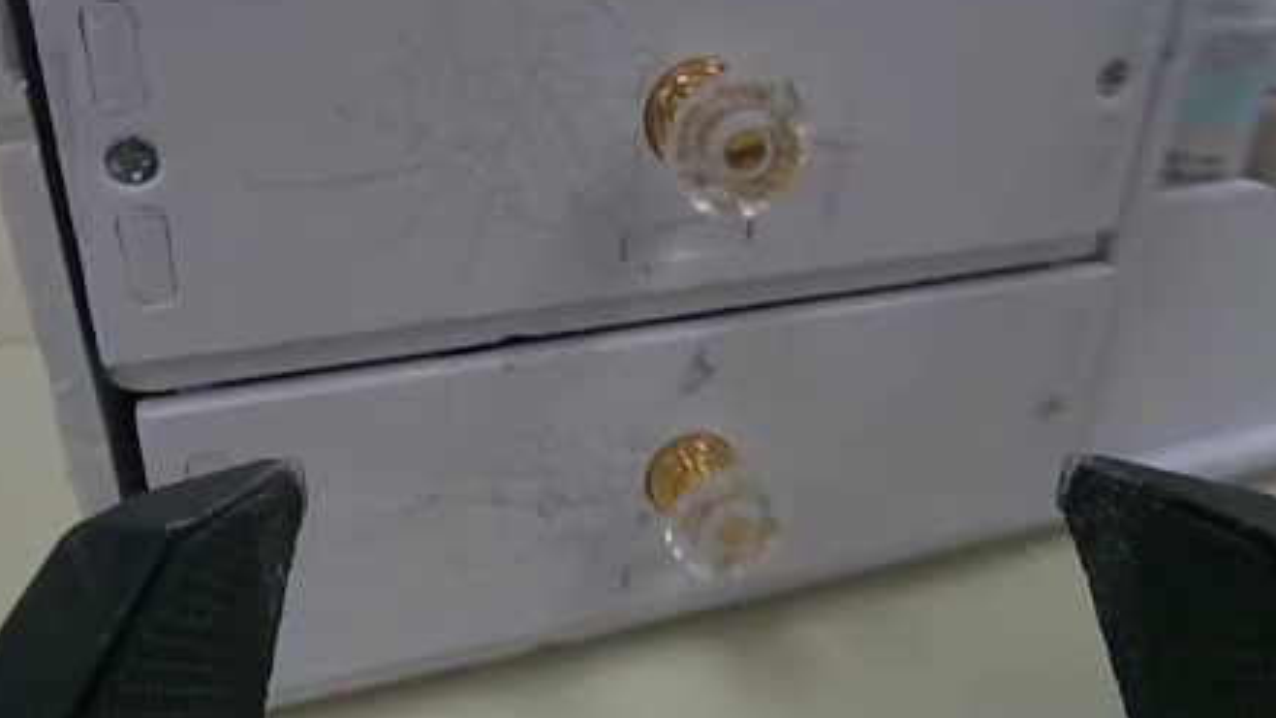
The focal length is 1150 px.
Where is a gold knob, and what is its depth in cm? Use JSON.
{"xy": [731, 132], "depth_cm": 13.7}
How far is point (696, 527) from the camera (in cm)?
16.9
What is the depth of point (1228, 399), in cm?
22.1
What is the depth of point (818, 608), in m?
0.20
